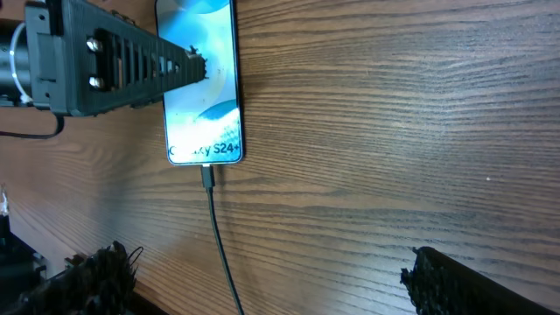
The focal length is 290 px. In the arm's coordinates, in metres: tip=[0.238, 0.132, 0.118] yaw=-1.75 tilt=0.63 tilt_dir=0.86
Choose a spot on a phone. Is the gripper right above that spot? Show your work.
Phone: pixel (195, 21)
Going straight down, the gripper lands at: (374, 186)
Offset right in the image ≈ -0.168 m
Offset up in the image ≈ 0.138 m
Image right, in the arm's axes = (cos(yaw), sin(yaw)) = (cos(-1.75), sin(-1.75)) = (-0.178, -0.984)
Image up, in the arm's axes = (-sin(yaw), cos(yaw)) = (0.984, -0.178)
Move = offset right × image right + offset up × image up = -0.168 × (-0.178, -0.984) + 0.138 × (0.984, -0.178) = (0.166, 0.141) m
Target = tip + move = (0.238, 0.132) + (0.166, 0.141) = (0.404, 0.273) m
Distance to move = √(0.166² + 0.141²) = 0.218 m
Lined up (within 0.02 m)? 0.218 ≥ 0.02, so no
